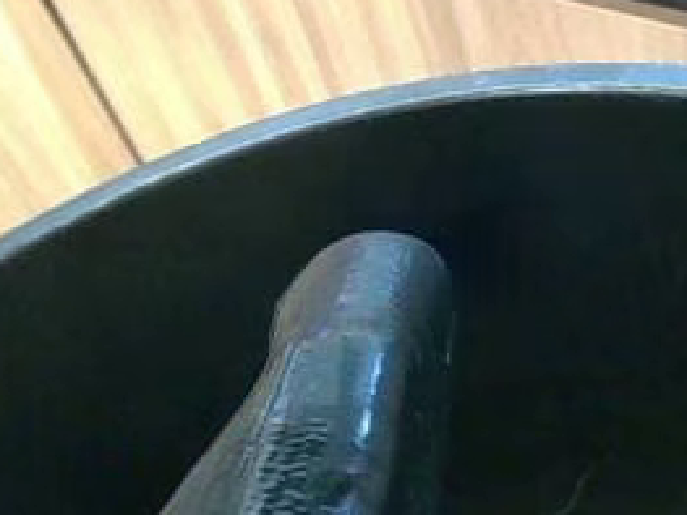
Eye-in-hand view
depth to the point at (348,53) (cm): 82.6
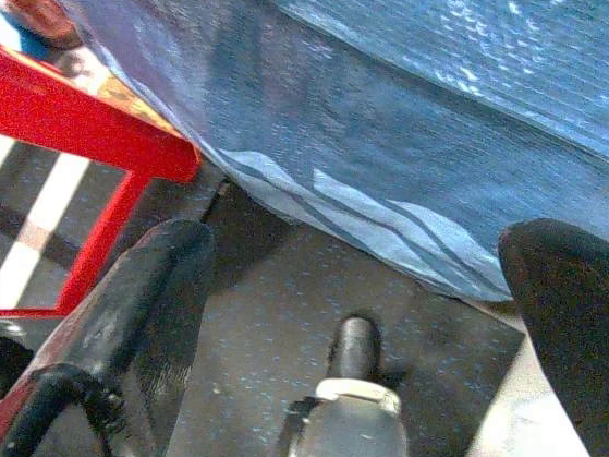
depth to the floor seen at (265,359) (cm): 63.8
